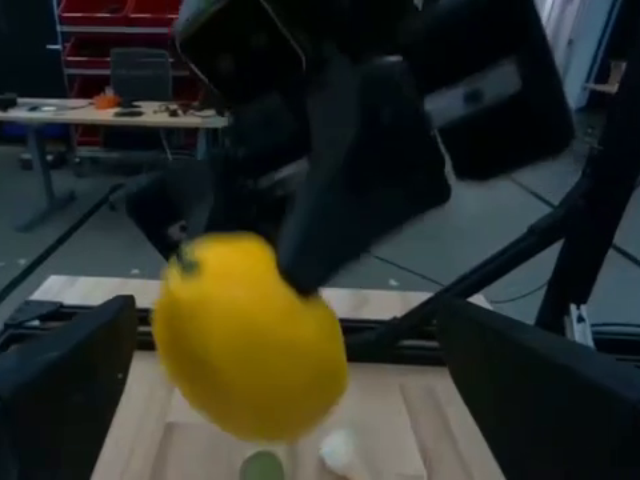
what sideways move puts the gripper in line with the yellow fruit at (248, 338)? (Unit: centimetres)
1.2 centimetres to the left
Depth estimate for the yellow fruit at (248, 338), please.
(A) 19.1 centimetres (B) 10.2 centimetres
(B) 10.2 centimetres
